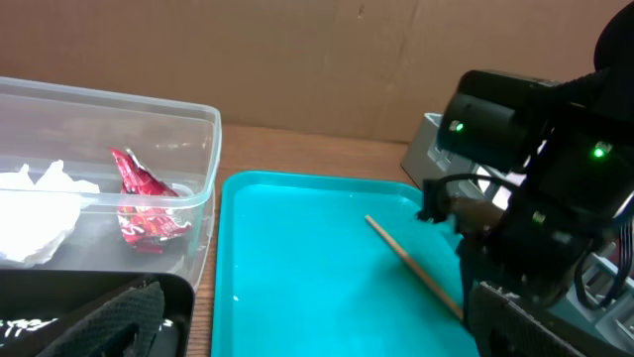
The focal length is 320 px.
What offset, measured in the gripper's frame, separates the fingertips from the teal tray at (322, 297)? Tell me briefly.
You'd move 0.5 cm right, 16.0 cm down and 15.2 cm forward.
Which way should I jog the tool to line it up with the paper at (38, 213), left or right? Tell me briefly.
Left, no doubt.
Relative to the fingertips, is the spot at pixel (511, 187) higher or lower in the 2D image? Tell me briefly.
In the 2D image, the spot at pixel (511, 187) appears higher than the fingertips.
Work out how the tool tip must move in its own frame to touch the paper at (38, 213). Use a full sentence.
The gripper should go 18.4 cm left, 4.1 cm down and 10.8 cm forward.
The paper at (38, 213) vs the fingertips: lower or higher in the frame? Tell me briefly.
The paper at (38, 213) is higher in the frame.
